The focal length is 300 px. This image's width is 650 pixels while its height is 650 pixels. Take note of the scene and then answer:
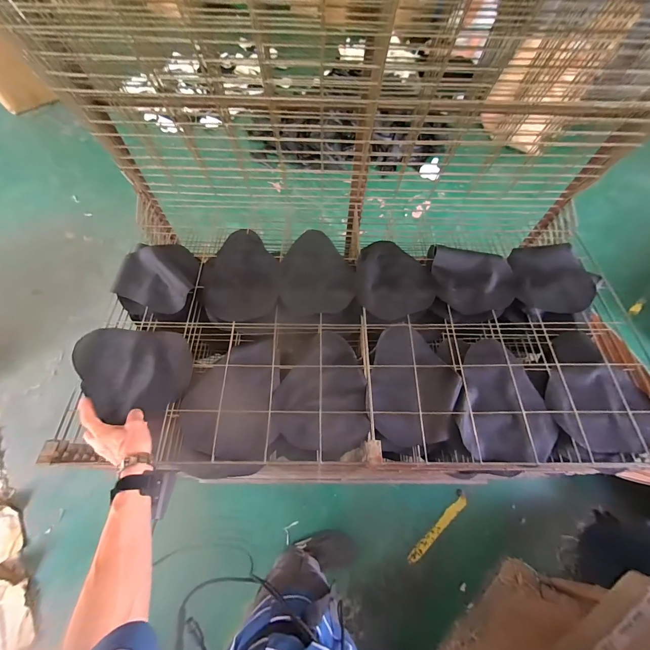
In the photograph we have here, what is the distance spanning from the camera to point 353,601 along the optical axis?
1.19 meters

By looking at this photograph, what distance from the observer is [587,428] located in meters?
0.62

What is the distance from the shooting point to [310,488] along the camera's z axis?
4.397 feet

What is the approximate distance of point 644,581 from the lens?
2.943 feet

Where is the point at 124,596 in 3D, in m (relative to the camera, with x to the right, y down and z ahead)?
(-0.234, 0.316, 0.344)

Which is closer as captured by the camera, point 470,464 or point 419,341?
point 470,464

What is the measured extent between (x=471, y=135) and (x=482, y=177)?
0.13m

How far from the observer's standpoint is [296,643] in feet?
1.18

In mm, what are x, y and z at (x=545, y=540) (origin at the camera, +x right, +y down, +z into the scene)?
(967, 947, 1294)

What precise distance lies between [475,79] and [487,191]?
293 millimetres

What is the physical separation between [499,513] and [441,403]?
1.15 metres

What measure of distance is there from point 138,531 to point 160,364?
30.5 cm

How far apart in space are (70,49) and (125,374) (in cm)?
59.1

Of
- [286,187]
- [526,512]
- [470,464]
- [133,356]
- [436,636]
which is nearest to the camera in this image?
[470,464]

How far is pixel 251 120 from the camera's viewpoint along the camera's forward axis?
0.69 m

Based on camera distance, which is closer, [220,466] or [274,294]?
[220,466]

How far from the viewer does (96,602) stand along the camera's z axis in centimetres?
33.3

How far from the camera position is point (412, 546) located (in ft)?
4.12

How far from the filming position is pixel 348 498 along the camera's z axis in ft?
4.38

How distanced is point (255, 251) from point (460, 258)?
53.0 cm

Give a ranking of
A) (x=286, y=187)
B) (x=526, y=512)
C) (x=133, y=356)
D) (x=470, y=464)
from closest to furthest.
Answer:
(x=470, y=464) < (x=133, y=356) < (x=286, y=187) < (x=526, y=512)

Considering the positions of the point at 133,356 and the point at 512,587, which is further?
the point at 512,587

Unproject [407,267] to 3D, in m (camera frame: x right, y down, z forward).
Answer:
(0.214, -0.151, 0.766)
